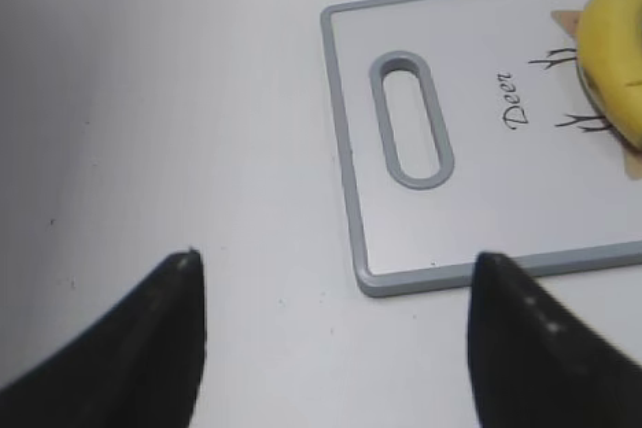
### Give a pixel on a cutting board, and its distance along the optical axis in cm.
(484, 235), 36.2cm

